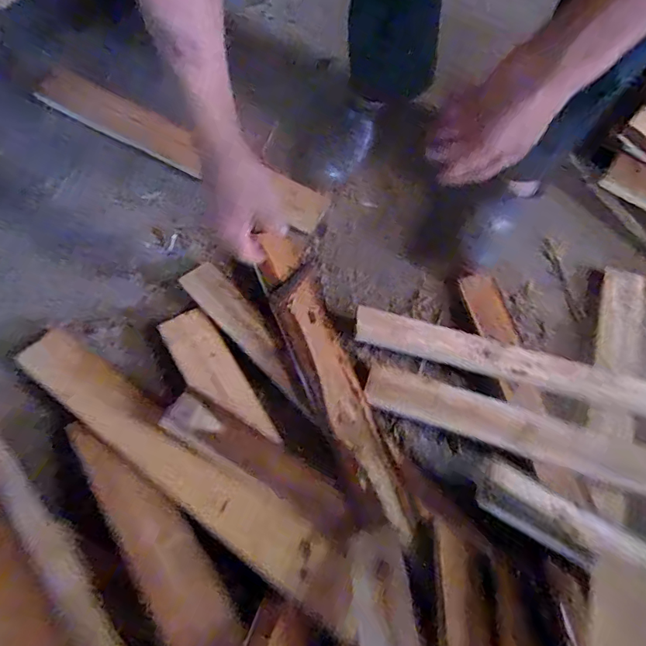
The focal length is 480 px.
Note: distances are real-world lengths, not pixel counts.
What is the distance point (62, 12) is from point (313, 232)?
0.453 m

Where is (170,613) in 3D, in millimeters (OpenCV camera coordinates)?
(-139, 263, 439)

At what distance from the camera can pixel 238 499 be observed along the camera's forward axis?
1.661 feet

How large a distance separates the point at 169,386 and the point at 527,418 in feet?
1.393

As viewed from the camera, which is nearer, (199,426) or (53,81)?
(199,426)

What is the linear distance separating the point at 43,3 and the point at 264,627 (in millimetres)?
785

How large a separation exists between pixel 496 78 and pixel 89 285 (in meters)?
0.555

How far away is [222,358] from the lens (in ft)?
1.933

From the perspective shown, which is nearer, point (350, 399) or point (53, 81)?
point (350, 399)

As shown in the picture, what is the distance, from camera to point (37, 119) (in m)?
0.680

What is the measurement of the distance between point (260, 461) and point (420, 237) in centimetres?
37.7

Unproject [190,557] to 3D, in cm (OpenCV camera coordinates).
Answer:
(-12.9, 22.8, 47.0)

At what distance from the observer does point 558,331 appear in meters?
0.646

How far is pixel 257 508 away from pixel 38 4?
0.695 metres

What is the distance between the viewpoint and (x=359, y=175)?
0.691 meters

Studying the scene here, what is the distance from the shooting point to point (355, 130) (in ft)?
2.241

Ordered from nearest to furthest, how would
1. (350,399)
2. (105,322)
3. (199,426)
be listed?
(199,426), (350,399), (105,322)

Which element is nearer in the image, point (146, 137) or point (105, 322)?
point (105, 322)

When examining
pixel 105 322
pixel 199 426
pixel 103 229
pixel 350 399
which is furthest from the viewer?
pixel 103 229

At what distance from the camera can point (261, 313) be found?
24.53 inches

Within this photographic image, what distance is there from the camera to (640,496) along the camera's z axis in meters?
0.572

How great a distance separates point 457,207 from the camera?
0.673 metres

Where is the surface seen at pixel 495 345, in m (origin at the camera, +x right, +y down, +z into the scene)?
(0.213, 0.027, 0.596)
